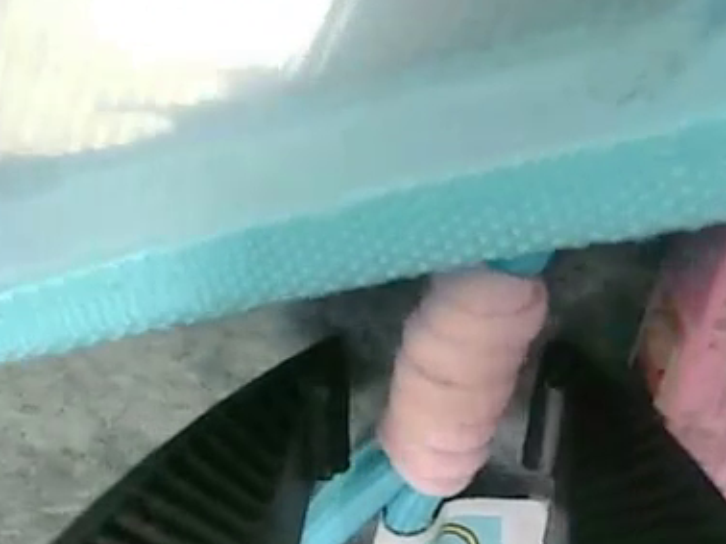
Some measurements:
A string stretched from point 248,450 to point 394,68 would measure 48 mm.
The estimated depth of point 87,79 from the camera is 103 mm.
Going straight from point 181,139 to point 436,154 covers 31 mm.
